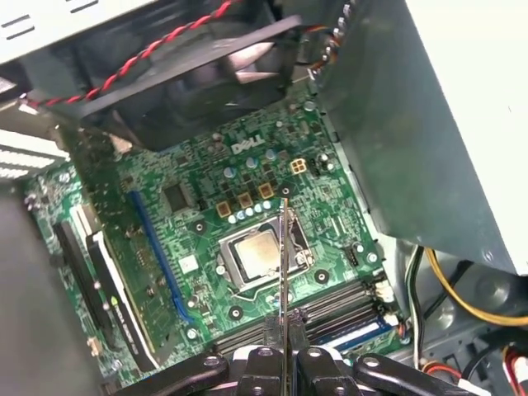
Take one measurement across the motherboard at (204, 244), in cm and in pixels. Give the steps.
True span: about 24.9 cm
Edges: (60, 273), (361, 214)
Span in the image = sqrt((361 - 60)^2 + (273 - 214)^2) = 307 px
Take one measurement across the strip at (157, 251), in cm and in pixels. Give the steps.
True span: about 11.4 cm
Edges: (132, 190), (187, 322)
Span in the image = sqrt((187 - 132)^2 + (322 - 190)^2) = 143 px
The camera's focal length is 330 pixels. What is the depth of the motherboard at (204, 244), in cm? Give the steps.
Distance from the camera = focal length * true span / span in the image = 330 * 24.9 / 307 = 26.8 cm
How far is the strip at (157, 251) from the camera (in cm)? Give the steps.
Distance from the camera = focal length * true span / span in the image = 330 * 11.4 / 143 = 26.3 cm
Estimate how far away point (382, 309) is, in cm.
25.1
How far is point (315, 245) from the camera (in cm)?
26.5
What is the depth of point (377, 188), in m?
0.24
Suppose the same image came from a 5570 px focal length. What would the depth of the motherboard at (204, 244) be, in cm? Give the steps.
Distance from the camera = focal length * true span / span in the image = 5570 * 24.9 / 307 = 451.8 cm
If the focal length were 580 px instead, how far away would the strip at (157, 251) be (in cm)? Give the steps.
Distance from the camera = focal length * true span / span in the image = 580 * 11.4 / 143 = 46.2 cm
